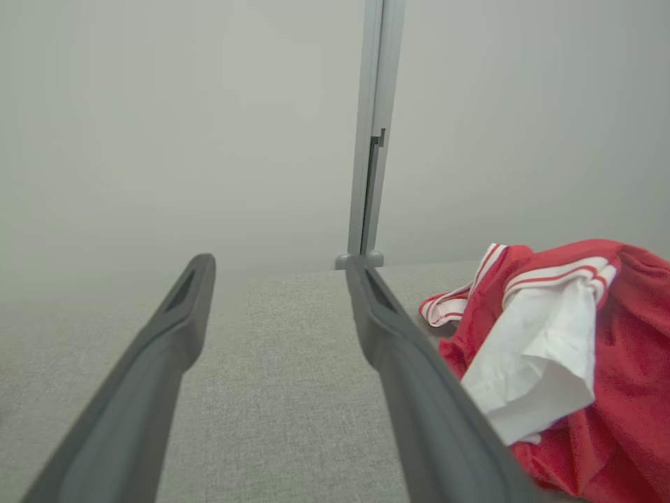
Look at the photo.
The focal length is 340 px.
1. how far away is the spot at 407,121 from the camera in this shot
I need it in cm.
Estimated at 66.6cm.
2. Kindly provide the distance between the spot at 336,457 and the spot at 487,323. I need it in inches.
Around 6.1in.
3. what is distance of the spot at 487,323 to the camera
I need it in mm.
I'd say 285mm.
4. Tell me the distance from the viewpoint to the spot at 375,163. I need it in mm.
694mm from the camera.
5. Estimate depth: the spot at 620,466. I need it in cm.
Looks like 19.6cm.
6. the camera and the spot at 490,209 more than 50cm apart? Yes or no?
yes
